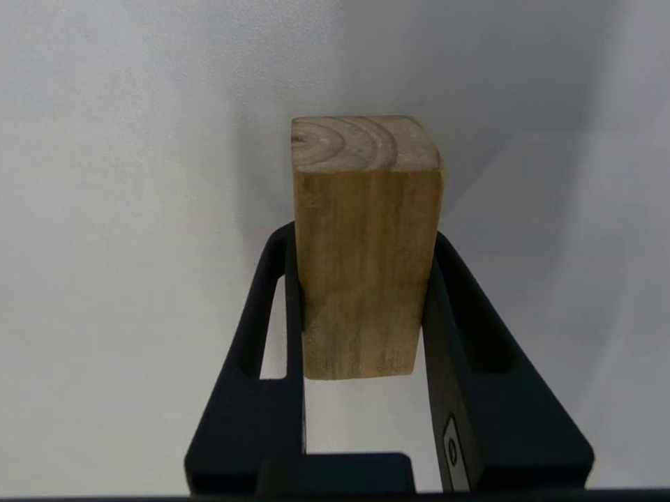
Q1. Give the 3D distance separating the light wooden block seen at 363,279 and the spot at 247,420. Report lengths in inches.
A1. 1.6 inches

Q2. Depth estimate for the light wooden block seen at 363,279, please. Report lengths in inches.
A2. 3.8 inches

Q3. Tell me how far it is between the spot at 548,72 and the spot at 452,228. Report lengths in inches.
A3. 1.7 inches

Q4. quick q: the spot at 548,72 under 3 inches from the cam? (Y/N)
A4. N

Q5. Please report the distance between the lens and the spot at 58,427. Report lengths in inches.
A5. 7.5 inches

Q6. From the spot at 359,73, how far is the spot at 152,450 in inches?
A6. 6.9 inches

